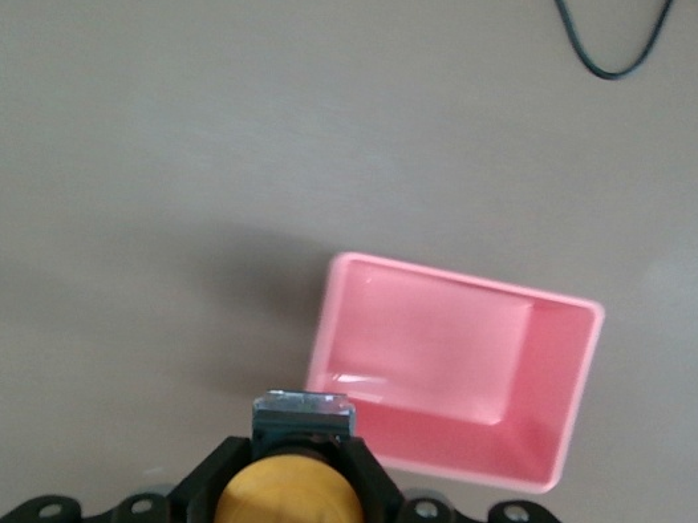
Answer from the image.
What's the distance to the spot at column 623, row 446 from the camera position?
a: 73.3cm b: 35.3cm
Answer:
b
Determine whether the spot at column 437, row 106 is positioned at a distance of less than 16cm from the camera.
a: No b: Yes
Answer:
a
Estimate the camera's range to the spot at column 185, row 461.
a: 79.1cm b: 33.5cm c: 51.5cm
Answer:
b
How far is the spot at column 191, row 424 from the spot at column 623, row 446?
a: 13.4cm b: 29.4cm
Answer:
b
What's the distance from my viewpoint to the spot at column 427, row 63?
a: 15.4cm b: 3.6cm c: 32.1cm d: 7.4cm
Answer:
c
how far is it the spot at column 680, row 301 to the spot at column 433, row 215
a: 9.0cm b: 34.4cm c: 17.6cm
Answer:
c
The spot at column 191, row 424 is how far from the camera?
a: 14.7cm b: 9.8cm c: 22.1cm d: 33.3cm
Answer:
d
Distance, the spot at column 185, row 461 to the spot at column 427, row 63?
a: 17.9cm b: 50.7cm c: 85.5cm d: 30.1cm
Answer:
d
